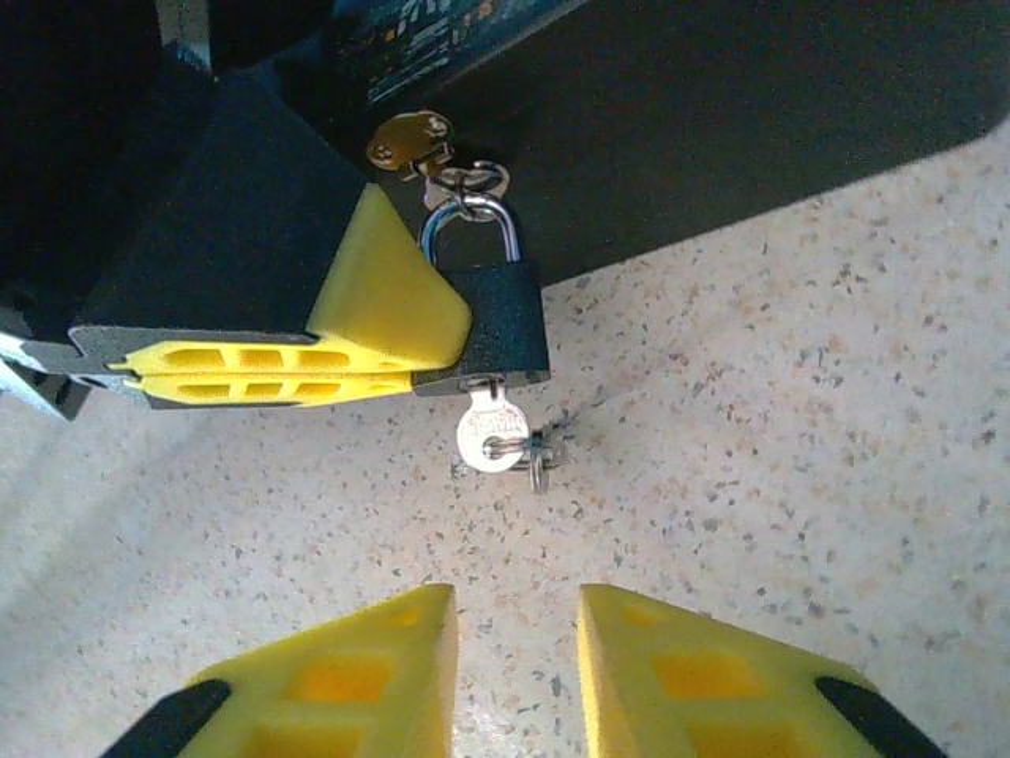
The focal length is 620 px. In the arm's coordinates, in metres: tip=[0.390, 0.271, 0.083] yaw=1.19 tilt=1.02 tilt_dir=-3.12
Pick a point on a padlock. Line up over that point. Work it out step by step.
Padlock: pixel (505, 326)
Spot straight below the gripper: (677, 636)
Gap right in the image ≈ -0.012 m
Gap up in the image ≈ 0.063 m
Image right, in the arm's axes = (cos(yaw), sin(yaw)) = (cos(1.19), sin(1.19)) = (0.372, 0.928)
Image up, in the arm's axes = (-sin(yaw), cos(yaw)) = (-0.928, 0.372)
Move = gap right × image right + gap up × image up = -0.012 × (0.372, 0.928) + 0.063 × (-0.928, 0.372) = (-0.063, 0.012) m
Goal = tip + move = (0.390, 0.271) + (-0.063, 0.012) = (0.327, 0.283) m
Length of the move = √((-0.063)² + 0.012²) = 0.064 m
Lined up already (within 0.02 m)? 0.064 ≥ 0.02, so no
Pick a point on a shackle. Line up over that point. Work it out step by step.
Shackle: pixel (467, 221)
Spot straight below the gripper: (677, 636)
Gap right in the image ≈ -0.029 m
Gap up in the image ≈ 0.105 m
Image right, in the arm's axes = (cos(yaw), sin(yaw)) = (cos(1.19), sin(1.19)) = (0.372, 0.928)
Image up, in the arm's axes = (-sin(yaw), cos(yaw)) = (-0.928, 0.372)
Move = gap right × image right + gap up × image up = -0.029 × (0.372, 0.928) + 0.105 × (-0.928, 0.372) = (-0.108, 0.012) m
Goal = tip + move = (0.390, 0.271) + (-0.108, 0.012) = (0.282, 0.283) m
Length of the move = √((-0.108)² + 0.012²) = 0.109 m
Lined up already (within 0.02 m)? 0.109 ≥ 0.02, so no
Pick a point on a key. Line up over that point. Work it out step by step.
Key: pixel (493, 435)
Spot straight below the gripper: (677, 636)
Gap right in the image ≈ -0.021 m
Gap up in the image ≈ 0.041 m
Image right, in the arm's axes = (cos(yaw), sin(yaw)) = (cos(1.19), sin(1.19)) = (0.372, 0.928)
Image up, in the arm's axes = (-sin(yaw), cos(yaw)) = (-0.928, 0.372)
Move = gap right × image right + gap up × image up = -0.021 × (0.372, 0.928) + 0.041 × (-0.928, 0.372) = (-0.046, -0.004) m
Goal = tip + move = (0.390, 0.271) + (-0.046, -0.004) = (0.344, 0.267) m
Length of the move = √((-0.046)² + (-0.004)²) = 0.046 m
Lined up already (within 0.02 m)? 0.046 ≥ 0.02, so no
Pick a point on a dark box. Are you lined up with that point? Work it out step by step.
Dark box: pixel (710, 111)
Spot straight below the gripper: (677, 636)
Gap right in the image ≈ 0.038 m
Gap up in the image ≈ 0.104 m
Image right, in the arm's axes = (cos(yaw), sin(yaw)) = (cos(1.19), sin(1.19)) = (0.372, 0.928)
Image up, in the arm's axes = (-sin(yaw), cos(yaw)) = (-0.928, 0.372)
Move = gap right × image right + gap up × image up = 0.038 × (0.372, 0.928) + 0.104 × (-0.928, 0.372) = (-0.082, 0.074) m
Goal = tip + move = (0.390, 0.271) + (-0.082, 0.074) = (0.308, 0.345) m
Length of the move = √((-0.082)² + 0.074²) = 0.110 m
Lined up (within 0.02 m)? 0.110 ≥ 0.02, so no
